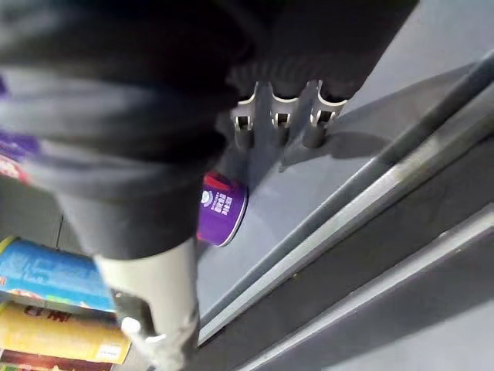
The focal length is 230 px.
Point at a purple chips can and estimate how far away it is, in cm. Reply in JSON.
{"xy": [224, 201], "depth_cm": 21.6}
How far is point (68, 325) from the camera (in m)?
0.398
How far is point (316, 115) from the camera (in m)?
0.132
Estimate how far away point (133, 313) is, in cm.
8.1
